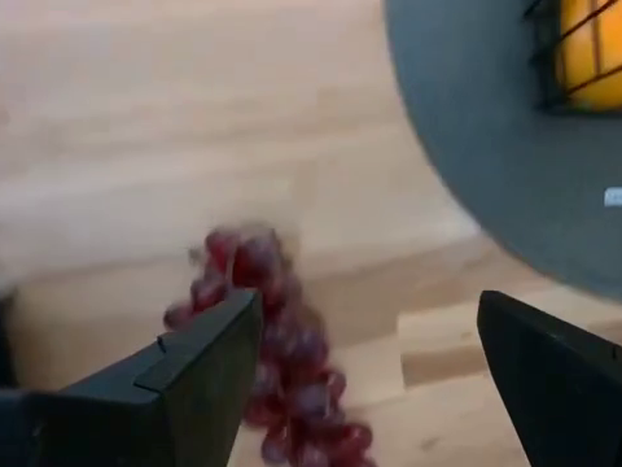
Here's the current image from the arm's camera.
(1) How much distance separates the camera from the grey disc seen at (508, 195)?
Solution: 23.4 centimeters
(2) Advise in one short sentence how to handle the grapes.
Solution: Grip the grapes gently so that they don't get crushed or come off the stem.
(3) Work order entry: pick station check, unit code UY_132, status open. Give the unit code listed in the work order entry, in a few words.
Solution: Unit code UY_132
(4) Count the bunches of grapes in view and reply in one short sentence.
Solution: There is one bunch of grapes.
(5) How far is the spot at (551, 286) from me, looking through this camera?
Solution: 23.9 centimeters
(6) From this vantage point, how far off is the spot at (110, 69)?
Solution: 22.1 centimeters
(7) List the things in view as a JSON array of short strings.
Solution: ["bunch of red grapes", "wooden surface", "round grey object", "black wire basket", "orange-yellow object", "black gripper fingers"]
